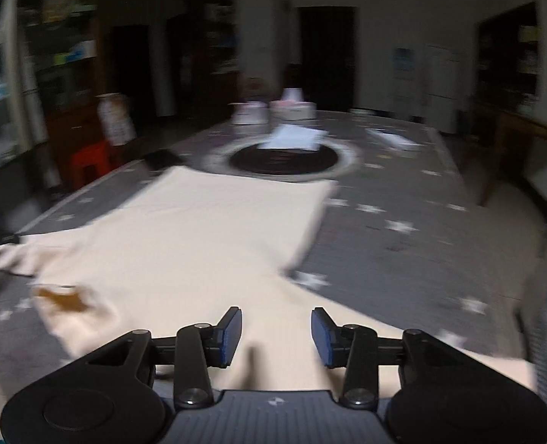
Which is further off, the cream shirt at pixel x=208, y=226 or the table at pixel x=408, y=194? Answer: table
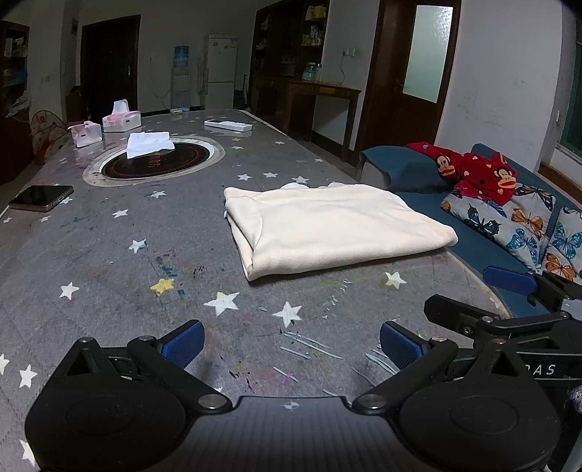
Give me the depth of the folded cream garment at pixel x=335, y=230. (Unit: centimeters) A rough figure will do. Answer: 28
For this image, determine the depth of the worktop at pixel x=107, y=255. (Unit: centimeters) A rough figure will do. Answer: 25
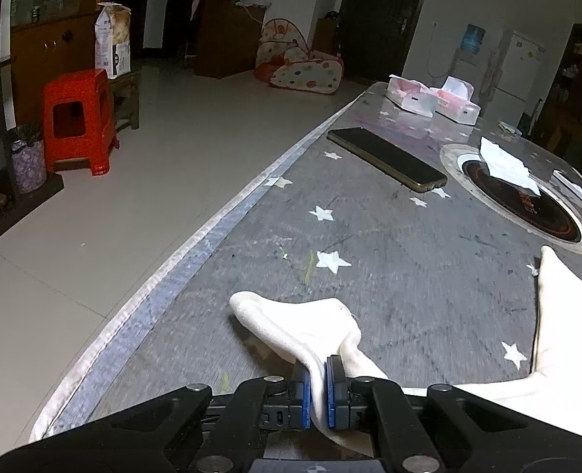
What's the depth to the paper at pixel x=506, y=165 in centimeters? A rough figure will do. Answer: 58
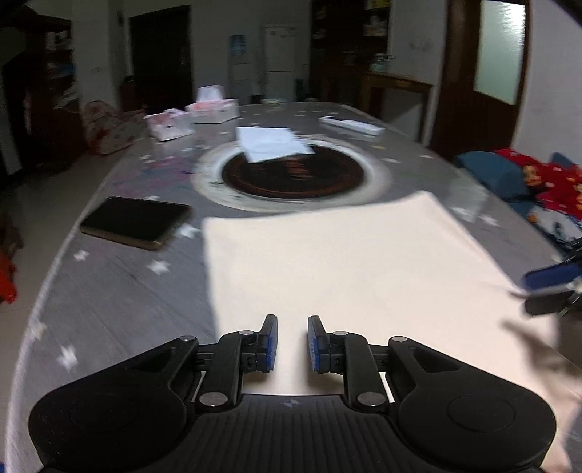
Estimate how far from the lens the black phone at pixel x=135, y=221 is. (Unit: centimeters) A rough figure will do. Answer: 28
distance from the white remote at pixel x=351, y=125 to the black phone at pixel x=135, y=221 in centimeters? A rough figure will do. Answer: 53
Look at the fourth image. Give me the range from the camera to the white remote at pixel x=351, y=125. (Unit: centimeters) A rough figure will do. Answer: 59
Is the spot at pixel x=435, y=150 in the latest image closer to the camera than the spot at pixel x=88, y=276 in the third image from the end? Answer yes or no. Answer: no
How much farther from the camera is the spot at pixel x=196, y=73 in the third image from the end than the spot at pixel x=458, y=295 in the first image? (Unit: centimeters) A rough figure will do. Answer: 372
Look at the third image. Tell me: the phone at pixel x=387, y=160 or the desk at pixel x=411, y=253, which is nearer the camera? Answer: desk
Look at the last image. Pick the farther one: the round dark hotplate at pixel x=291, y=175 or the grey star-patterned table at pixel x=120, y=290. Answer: round dark hotplate
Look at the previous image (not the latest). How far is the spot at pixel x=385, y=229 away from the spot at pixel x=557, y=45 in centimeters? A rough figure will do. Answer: 523
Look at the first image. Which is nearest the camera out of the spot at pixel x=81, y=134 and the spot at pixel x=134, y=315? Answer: spot at pixel x=134, y=315
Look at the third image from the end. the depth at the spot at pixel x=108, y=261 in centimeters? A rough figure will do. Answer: 24
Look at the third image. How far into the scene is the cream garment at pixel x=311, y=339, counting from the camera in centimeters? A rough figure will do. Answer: 16
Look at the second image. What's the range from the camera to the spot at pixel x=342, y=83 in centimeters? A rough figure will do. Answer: 249
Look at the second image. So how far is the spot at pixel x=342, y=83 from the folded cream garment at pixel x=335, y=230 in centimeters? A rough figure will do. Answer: 275
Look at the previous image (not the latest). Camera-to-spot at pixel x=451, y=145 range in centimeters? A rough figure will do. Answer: 60
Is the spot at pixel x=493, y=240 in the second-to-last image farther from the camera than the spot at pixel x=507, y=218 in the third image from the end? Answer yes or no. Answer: no
